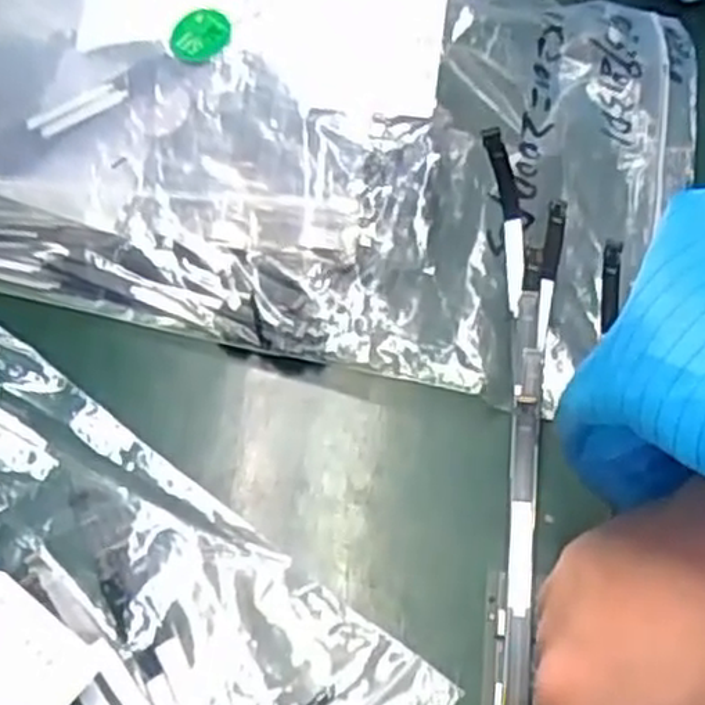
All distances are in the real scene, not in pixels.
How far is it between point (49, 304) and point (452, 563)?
18.1cm

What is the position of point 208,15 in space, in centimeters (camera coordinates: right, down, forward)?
(-5.7, -13.3, 38.2)

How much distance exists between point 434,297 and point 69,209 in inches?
5.76

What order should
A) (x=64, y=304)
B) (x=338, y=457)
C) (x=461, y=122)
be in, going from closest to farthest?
(x=338, y=457) → (x=64, y=304) → (x=461, y=122)

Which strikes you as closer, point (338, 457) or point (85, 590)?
point (85, 590)

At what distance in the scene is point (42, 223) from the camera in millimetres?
373

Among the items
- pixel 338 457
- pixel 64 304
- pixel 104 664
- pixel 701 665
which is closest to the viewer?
pixel 701 665

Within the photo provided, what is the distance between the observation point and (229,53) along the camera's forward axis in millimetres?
378

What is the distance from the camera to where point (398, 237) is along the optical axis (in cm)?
36.3

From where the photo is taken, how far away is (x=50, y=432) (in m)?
0.320

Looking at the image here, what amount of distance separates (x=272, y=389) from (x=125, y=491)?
0.208 ft

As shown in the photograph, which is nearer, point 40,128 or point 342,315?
point 342,315

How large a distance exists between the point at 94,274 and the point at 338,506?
135 millimetres

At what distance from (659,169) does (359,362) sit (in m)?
0.156

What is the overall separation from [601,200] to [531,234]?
0.134ft

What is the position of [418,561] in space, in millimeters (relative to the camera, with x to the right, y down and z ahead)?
(21, 65, 294)

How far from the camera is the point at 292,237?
35.5 cm

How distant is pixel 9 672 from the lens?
0.877 ft

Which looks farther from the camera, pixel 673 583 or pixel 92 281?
pixel 92 281

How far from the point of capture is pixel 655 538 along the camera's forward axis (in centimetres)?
22.4

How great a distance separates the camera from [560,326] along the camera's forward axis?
34.6 centimetres

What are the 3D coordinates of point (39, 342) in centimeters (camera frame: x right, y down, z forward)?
(-11.2, -0.3, 34.2)

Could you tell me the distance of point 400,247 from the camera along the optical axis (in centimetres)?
36.3
